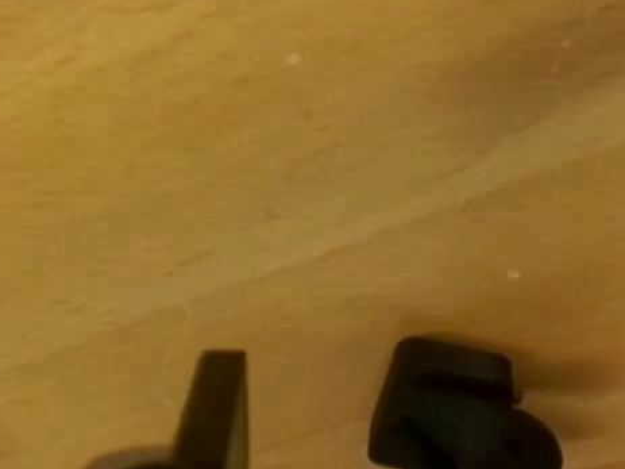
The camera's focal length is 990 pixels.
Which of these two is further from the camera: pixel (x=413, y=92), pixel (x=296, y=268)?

Pixel (x=296, y=268).

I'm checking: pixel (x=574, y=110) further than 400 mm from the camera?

No.

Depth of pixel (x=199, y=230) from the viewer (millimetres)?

Approximately 227 mm.

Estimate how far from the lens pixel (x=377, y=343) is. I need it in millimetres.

Approximately 243 mm.

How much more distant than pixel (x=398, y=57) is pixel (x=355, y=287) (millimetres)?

Approximately 38 mm.

